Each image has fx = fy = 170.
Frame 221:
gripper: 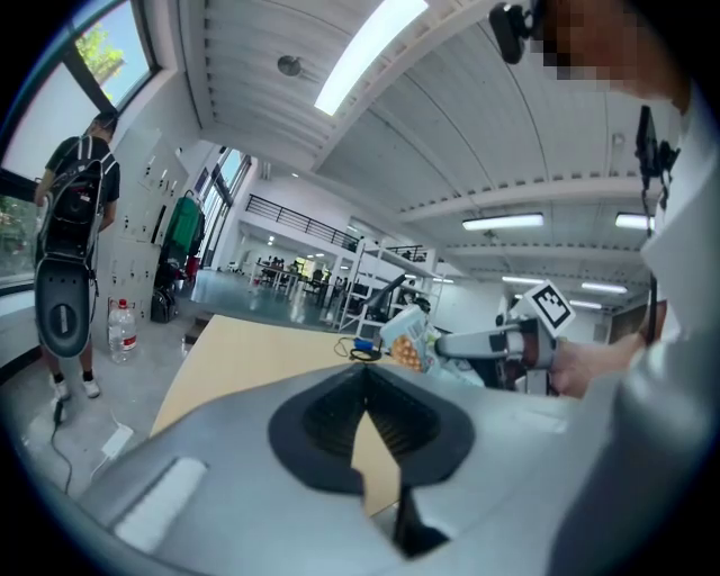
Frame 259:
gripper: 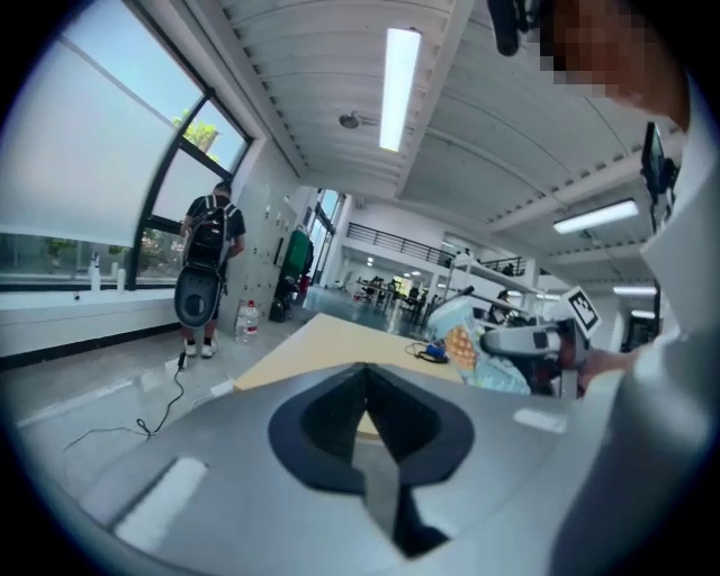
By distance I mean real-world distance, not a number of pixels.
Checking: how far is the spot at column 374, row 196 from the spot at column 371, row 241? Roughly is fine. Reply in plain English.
roughly 2.3 m

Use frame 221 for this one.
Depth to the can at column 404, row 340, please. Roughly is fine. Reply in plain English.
It's roughly 0.2 m from the lens.

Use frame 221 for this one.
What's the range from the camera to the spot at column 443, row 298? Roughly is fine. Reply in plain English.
Its depth is about 5.4 m.

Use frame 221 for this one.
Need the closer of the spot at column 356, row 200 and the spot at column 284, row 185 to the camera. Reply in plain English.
The spot at column 356, row 200, I think.

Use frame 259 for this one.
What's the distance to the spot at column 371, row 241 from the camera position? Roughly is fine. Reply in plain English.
5.0 m.

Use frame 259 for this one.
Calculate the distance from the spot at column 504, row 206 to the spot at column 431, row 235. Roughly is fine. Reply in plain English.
Around 2.9 m.

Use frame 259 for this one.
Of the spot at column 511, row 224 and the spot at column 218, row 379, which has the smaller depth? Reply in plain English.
Pretty sure it's the spot at column 218, row 379.

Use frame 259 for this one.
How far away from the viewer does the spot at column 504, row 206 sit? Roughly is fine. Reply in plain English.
2.0 m from the camera.

